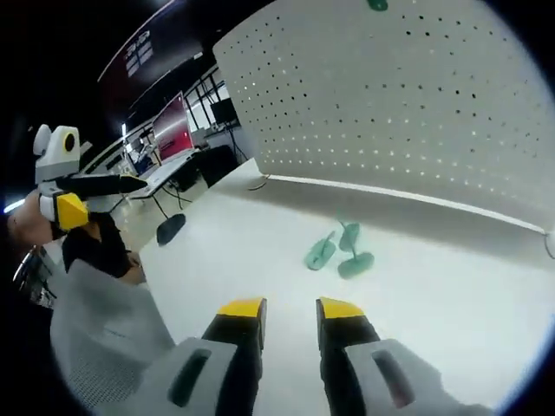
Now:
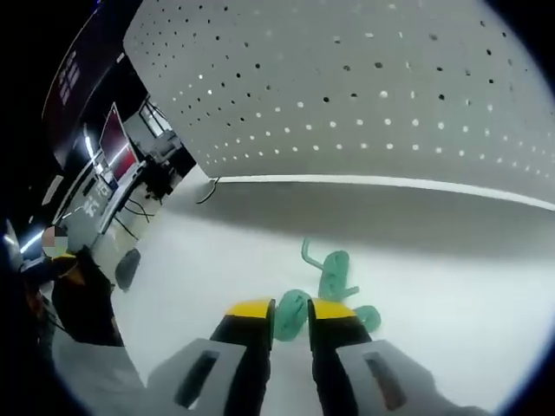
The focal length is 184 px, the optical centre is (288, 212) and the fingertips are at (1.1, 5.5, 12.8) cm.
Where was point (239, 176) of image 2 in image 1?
[287, 176]
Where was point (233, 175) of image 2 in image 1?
[282, 174]
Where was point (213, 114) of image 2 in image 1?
[280, 118]
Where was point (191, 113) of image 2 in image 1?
[261, 111]
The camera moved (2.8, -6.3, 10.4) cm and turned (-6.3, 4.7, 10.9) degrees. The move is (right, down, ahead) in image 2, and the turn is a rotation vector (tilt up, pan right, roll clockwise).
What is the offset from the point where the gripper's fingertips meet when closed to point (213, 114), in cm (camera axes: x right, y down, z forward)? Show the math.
Same point in image 1: (280, 118)
Lens distortion: too large to triangulate
Depth ≈ 19.7 cm
Right of the camera ≈ -9.6 cm
Down from the camera ≈ -12.6 cm
Offset = (right, down, depth) - fingertips = (-9.6, -12.6, 19.7) - (1.1, 5.5, 12.8) = (-10.7, -18.1, 6.9) cm
Between the fingers? no
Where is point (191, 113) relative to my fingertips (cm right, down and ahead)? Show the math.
Same point in image 1: (261, 111)
Lens distortion: too large to triangulate
Depth ≈ 20.5 cm
Right of the camera ≈ -13.8 cm
Down from the camera ≈ -14.2 cm
Offset = (right, down, depth) - fingertips = (-13.8, -14.2, 20.5) - (1.1, 5.5, 12.8) = (-14.9, -19.7, 7.7) cm
Between the fingers? no
